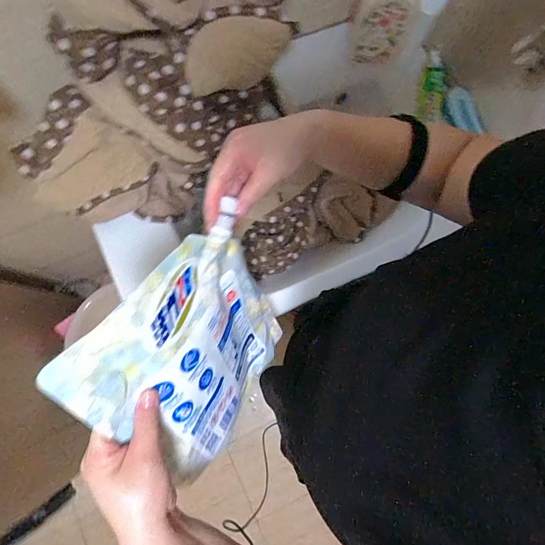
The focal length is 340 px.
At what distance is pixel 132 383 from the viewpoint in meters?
0.30

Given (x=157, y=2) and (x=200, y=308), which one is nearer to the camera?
(x=200, y=308)

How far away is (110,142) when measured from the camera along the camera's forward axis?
0.54m

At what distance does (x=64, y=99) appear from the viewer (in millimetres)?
515

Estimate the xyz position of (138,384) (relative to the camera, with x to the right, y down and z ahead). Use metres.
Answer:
(-0.117, 0.098, 0.299)

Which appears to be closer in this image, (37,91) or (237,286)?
(237,286)

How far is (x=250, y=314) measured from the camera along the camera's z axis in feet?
1.50

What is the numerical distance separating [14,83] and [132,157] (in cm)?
22.0

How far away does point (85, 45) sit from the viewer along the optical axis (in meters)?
0.44

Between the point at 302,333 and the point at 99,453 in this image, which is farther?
the point at 302,333

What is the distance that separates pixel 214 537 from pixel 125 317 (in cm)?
22.4

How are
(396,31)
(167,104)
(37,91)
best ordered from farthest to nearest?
1. (396,31)
2. (37,91)
3. (167,104)

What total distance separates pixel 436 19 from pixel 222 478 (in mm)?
1562

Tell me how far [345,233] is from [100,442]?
1.928 ft

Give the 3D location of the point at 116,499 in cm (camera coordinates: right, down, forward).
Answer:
(-12.5, 18.2, 27.4)

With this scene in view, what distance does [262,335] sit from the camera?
1.642ft

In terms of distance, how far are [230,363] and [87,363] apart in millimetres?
187

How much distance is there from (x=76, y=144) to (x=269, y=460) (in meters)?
1.36

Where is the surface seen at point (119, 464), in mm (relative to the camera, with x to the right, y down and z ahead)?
(-126, 158, 280)

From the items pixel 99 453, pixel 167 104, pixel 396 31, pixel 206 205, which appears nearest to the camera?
pixel 99 453

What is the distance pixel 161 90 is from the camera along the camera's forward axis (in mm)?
483

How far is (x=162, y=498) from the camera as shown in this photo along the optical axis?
0.29 meters

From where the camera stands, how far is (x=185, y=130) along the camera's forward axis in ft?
1.73
